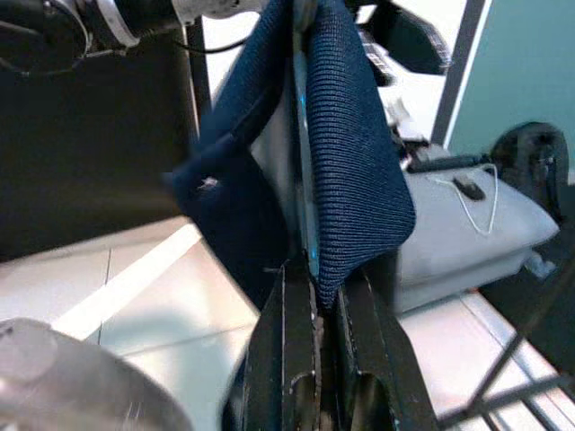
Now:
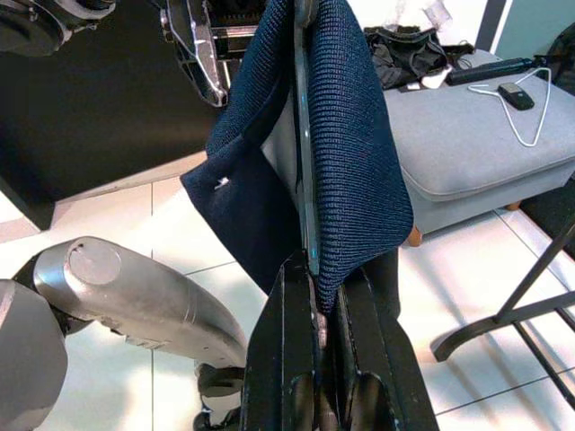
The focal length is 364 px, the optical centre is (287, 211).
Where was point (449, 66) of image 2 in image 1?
[409, 157]
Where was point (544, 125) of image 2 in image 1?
[496, 215]
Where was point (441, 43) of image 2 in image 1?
[401, 136]
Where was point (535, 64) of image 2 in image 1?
[482, 160]
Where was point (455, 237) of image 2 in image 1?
[420, 320]
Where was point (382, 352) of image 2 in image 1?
on the gripper
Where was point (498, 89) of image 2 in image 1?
[453, 180]
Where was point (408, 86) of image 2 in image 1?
hidden
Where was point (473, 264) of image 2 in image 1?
[438, 348]
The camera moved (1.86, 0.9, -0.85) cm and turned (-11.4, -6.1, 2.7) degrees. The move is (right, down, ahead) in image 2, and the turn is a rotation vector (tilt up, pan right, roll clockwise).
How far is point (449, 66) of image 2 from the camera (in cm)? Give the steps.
In image 1: (409, 157)
Lens distortion: small
Without the rotation = (409, 157) rotated by (11.4, 6.1, -2.7) degrees = (457, 68)
Shift in x = 457 - 449 = 8 px, too small to triangulate
Depth ≈ 101.9 cm
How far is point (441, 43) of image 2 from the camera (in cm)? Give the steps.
In image 1: (401, 136)
Lens distortion: small
Without the rotation = (401, 136) rotated by (11.4, 6.1, -2.7) degrees = (449, 44)
Shift in x = 449 - 441 = 8 px, too small to triangulate
Depth ≈ 110.4 cm
